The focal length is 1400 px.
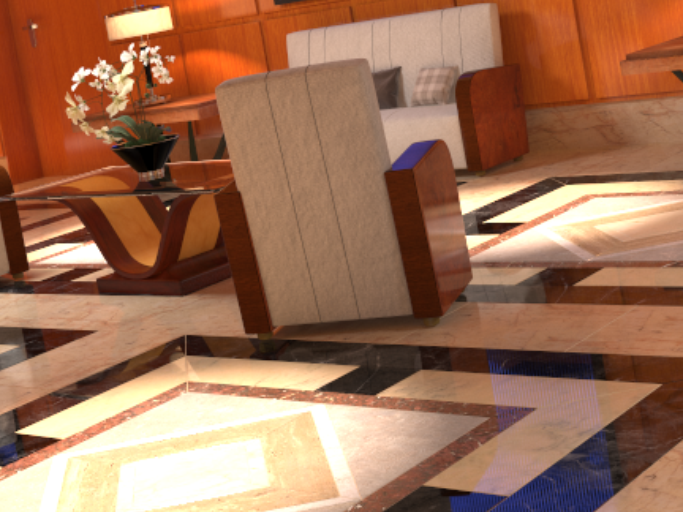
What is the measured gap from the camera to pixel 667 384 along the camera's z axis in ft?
12.9

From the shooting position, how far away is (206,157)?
33.7 feet

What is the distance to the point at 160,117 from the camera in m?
9.13

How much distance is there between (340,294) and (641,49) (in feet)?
9.58

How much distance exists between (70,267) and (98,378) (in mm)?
2413

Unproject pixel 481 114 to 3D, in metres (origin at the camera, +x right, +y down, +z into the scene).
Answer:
(0.78, -0.79, 7.85)

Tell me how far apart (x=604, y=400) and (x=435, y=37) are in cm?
478

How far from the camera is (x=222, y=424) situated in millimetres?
4233

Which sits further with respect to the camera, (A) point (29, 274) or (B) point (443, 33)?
(B) point (443, 33)

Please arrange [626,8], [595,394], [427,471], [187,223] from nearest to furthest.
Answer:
1. [427,471]
2. [595,394]
3. [187,223]
4. [626,8]

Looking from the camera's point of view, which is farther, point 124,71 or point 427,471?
point 124,71

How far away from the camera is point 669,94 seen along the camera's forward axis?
7899 mm

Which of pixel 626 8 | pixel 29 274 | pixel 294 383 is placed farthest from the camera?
pixel 626 8

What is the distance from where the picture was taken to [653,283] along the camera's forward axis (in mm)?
5005

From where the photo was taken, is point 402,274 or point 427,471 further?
point 402,274

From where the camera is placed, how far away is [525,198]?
7.04m

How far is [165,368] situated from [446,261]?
1058 millimetres

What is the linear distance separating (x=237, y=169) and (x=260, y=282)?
416 mm

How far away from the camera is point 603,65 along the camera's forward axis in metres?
8.07

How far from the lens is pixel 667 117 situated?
7969 millimetres

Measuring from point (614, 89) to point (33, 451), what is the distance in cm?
479

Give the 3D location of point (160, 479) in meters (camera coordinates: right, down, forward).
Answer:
(-0.49, 0.60, 3.84)

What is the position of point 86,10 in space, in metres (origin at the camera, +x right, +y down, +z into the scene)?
(-2.07, -1.98, 11.12)
